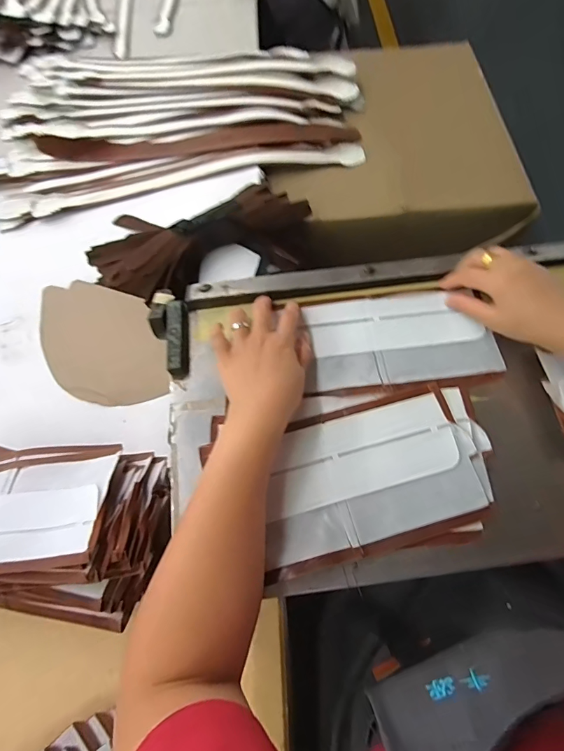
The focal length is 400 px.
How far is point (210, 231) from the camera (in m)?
0.59
